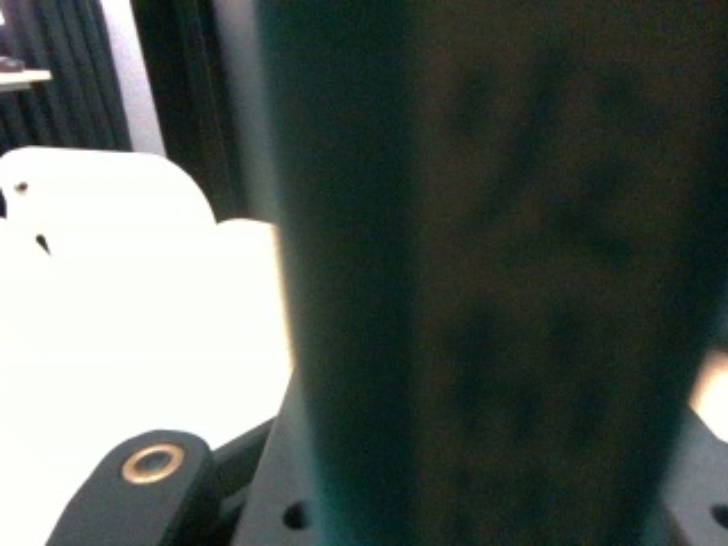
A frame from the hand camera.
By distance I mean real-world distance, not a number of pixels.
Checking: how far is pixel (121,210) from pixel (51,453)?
Roughly 160 mm.

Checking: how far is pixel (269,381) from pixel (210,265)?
Roughly 110 mm.

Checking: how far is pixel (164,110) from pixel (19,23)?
Roughly 911 mm.

